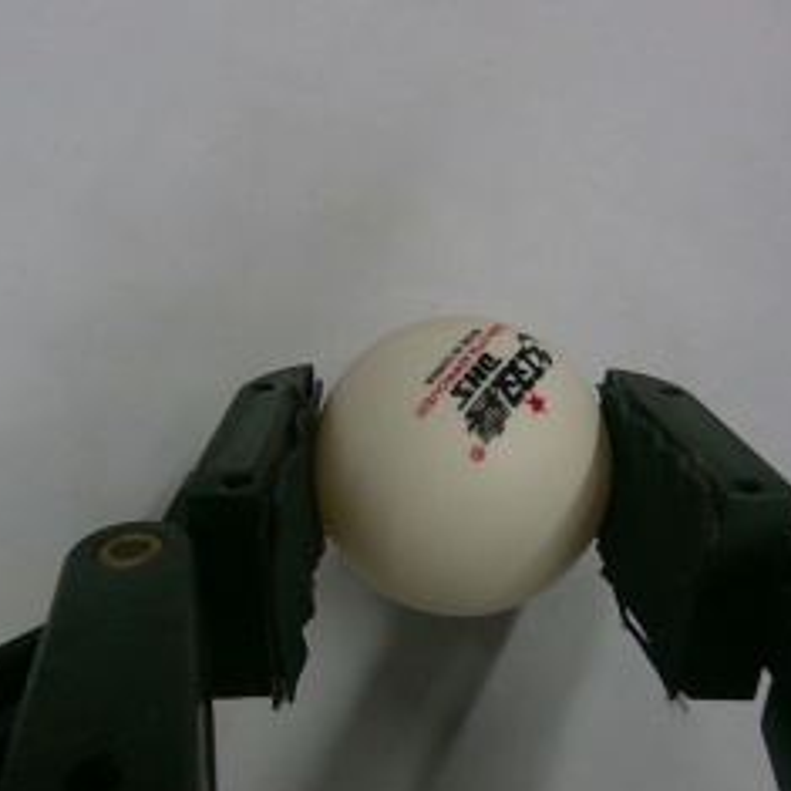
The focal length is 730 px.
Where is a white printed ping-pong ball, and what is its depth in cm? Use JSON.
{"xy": [462, 439], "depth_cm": 7.4}
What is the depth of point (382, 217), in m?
0.142
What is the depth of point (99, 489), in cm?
12.5
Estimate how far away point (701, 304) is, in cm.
14.0
